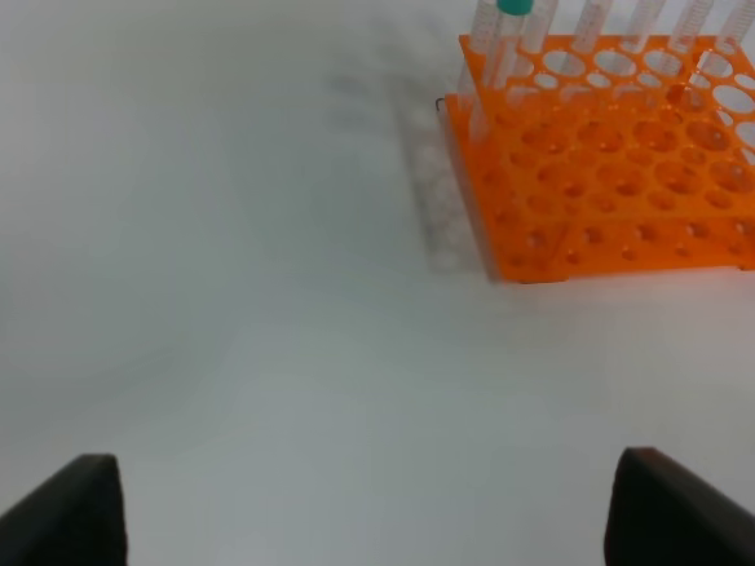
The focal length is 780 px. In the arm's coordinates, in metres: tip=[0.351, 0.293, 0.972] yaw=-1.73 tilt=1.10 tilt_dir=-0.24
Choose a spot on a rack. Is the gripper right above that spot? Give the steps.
Rack: pixel (600, 181)
Spot straight below the gripper: below the image
Gap right in the image ≈ 0.172 m
Gap up in the image ≈ 0.293 m
Image right, in the arm's axes = (cos(yaw), sin(yaw)) = (cos(-1.73), sin(-1.73)) = (-0.159, -0.987)
Image up, in the arm's axes = (-sin(yaw), cos(yaw)) = (0.987, -0.159)
Move = gap right · image right + gap up · image up = 0.172 · (-0.159, -0.987) + 0.293 · (0.987, -0.159) = (0.262, -0.216) m
New position = tip + move = (0.351, 0.293) + (0.262, -0.216) = (0.613, 0.077) m
Length of the move = √(0.262² + (-0.216)²) = 0.340 m
Lined up (within 0.02 m)? 0.340 ≥ 0.02, so no
